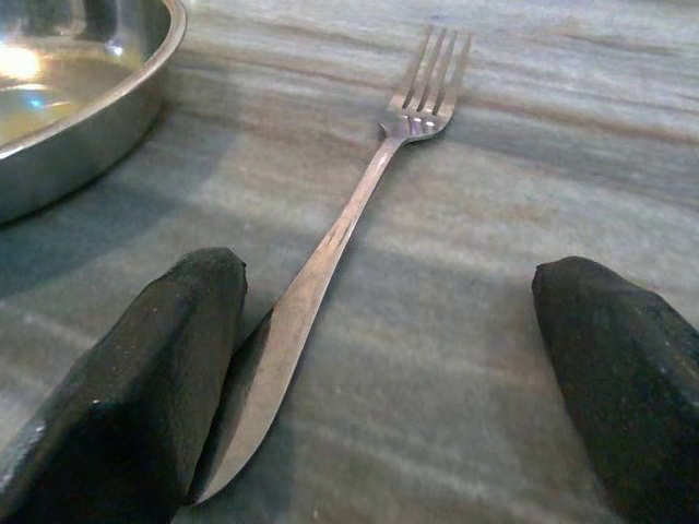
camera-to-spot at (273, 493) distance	78 mm
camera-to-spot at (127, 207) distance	129 mm
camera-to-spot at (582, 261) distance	96 mm
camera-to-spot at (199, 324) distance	72 mm
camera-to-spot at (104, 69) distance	172 mm
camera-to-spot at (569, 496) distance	76 mm
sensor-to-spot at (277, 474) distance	80 mm
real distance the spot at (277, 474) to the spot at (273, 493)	3 mm
